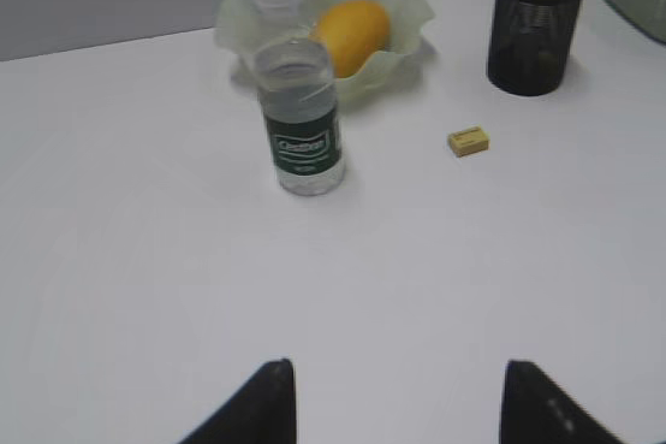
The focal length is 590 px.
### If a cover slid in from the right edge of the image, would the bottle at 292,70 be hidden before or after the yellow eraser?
After

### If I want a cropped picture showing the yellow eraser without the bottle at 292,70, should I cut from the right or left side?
Left

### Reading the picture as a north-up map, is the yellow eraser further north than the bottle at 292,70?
No

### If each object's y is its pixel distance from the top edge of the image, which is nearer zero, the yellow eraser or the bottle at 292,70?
The bottle

